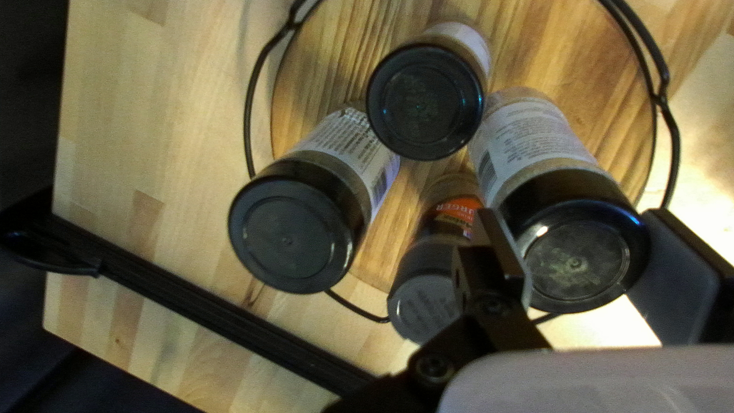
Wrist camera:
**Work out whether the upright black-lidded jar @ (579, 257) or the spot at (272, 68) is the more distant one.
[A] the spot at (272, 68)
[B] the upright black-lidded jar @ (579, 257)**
[A] the spot at (272, 68)

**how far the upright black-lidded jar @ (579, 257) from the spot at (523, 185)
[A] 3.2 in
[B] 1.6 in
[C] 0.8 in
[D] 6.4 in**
[B] 1.6 in

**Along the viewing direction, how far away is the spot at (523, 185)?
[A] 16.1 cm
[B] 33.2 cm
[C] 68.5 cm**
[A] 16.1 cm

